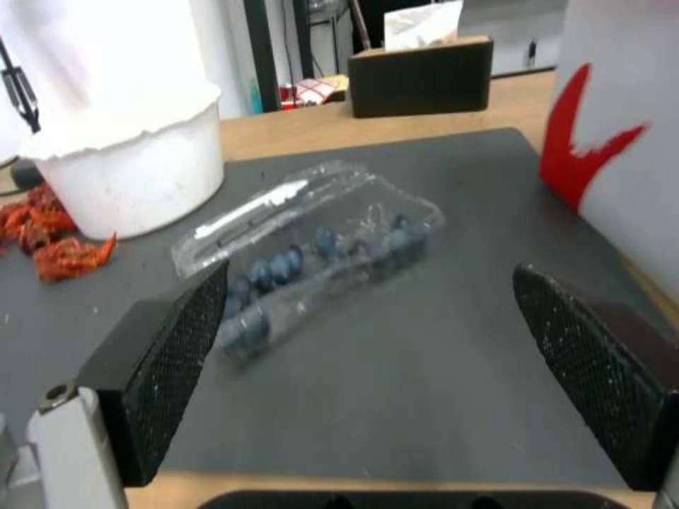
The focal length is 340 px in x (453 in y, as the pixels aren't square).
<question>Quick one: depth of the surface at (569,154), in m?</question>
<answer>0.291 m</answer>
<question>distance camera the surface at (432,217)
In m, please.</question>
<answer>0.296 m</answer>
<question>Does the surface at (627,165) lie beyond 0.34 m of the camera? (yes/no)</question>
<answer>No</answer>
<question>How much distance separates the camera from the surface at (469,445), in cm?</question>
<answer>17.7 cm</answer>
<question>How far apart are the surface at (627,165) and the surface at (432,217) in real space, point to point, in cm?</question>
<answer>13.4 cm</answer>
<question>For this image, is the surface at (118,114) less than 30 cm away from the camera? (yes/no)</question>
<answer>No</answer>
